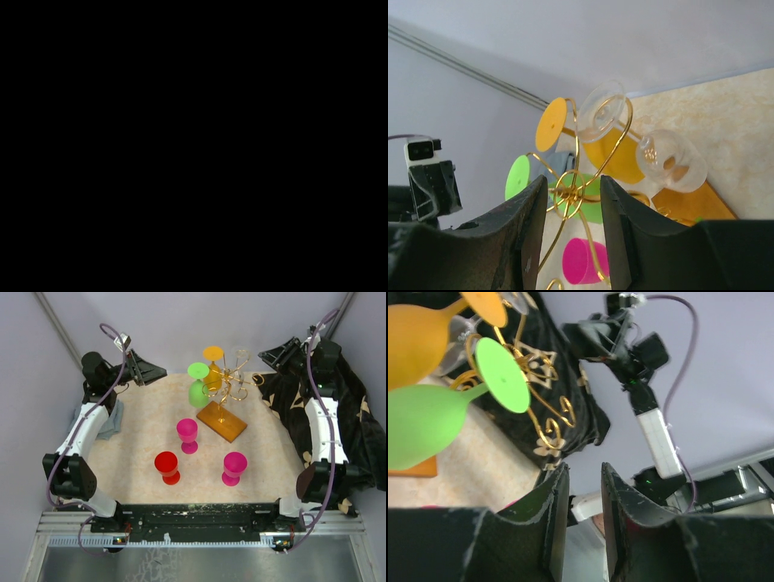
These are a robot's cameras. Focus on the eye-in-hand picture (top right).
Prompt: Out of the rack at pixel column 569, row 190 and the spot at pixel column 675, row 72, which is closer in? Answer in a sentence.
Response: Checking the rack at pixel column 569, row 190 against the spot at pixel column 675, row 72, the one with less depth is the rack at pixel column 569, row 190.

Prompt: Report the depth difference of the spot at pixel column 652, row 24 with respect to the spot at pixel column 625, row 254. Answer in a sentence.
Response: The depth gap between the spot at pixel column 625, row 254 and the farther spot at pixel column 652, row 24 is 381 millimetres.

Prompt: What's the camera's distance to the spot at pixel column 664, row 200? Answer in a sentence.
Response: The spot at pixel column 664, row 200 lies at roughly 508 millimetres from the camera.

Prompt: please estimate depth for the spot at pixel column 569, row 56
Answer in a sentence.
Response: Along the camera's viewing axis, the spot at pixel column 569, row 56 is 644 millimetres out.

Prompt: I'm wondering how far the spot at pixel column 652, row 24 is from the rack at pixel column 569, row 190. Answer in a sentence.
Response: The distance separating the rack at pixel column 569, row 190 and the spot at pixel column 652, row 24 is roughly 375 millimetres.

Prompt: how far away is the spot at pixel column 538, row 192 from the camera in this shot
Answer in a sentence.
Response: The distance between the camera and the spot at pixel column 538, row 192 comes out to 113 millimetres.

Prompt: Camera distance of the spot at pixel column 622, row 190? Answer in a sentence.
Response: The spot at pixel column 622, row 190 is at a depth of 113 millimetres.

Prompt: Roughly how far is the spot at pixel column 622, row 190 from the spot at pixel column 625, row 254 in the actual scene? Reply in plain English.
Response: Straight-line distance, the spot at pixel column 622, row 190 to the spot at pixel column 625, row 254: 42 millimetres.

